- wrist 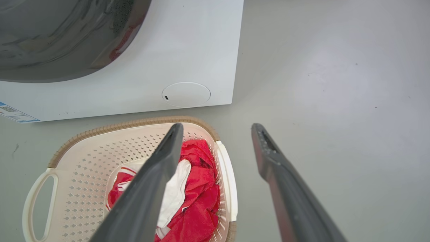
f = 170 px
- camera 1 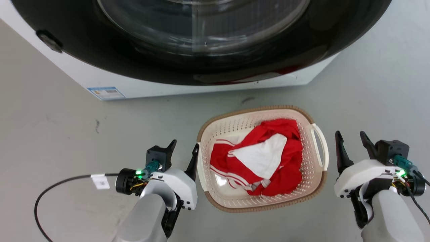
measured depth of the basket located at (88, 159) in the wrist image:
13 inches
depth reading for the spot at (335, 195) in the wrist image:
16 inches
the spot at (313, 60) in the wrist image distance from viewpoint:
23 inches
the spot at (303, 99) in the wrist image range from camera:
20 inches
